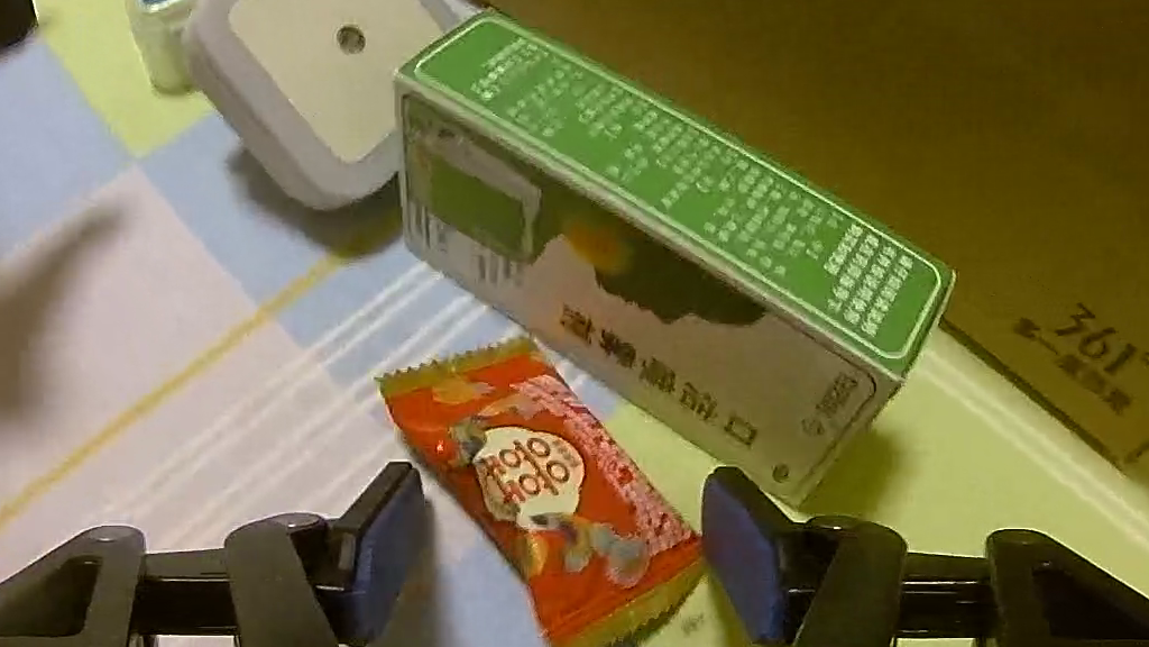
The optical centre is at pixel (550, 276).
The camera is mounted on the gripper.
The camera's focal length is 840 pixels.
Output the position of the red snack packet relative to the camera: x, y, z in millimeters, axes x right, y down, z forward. (8, 51, 152)
